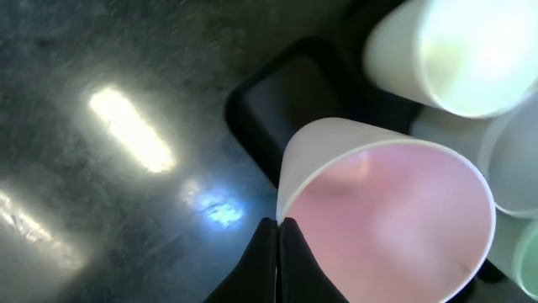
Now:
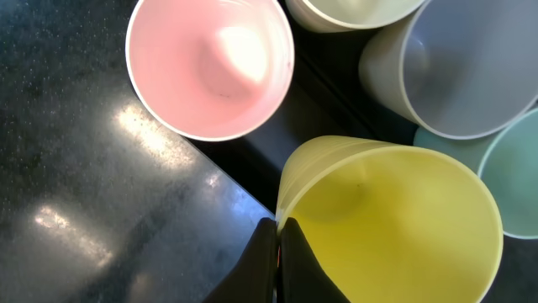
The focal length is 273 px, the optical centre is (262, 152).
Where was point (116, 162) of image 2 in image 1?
[171, 181]
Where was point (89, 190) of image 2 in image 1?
[137, 205]
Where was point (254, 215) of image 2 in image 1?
hidden
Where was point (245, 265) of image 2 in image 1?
on the gripper
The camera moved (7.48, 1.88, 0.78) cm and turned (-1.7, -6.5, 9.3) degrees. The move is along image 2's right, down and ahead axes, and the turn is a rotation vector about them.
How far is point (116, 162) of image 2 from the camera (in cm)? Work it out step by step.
In image 1: (171, 181)
Lens distortion: small
Corrected for the turn = (171, 181) rotated by (1.7, 6.5, -9.3) degrees = (209, 184)
Shift in x = 209 - 116 = 93 px
Pixels from centre = 209 - 262 = -53 px
Depth = (focal length × move right - pixels from centre × move ahead) / shift = (273 × 7.48 - (-53) × 0.78) / 93 = (2042.04 - (-41.34)) / 93 = 2083.38 / 93 = 22.4 cm
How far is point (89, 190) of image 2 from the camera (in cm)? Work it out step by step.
In image 1: (137, 205)
Lens distortion: small
Corrected for the turn = (137, 205) rotated by (1.7, 6.5, -9.3) degrees = (182, 211)
Shift in x = 182 - 89 = 93 px
Pixels from centre = 182 - 262 = -80 px
Depth = (focal length × move right - pixels from centre × move ahead) / shift = (273 × 7.48 - (-80) × 0.78) / 93 = (2042.04 - (-62.4)) / 93 = 2104.44 / 93 = 22.6 cm
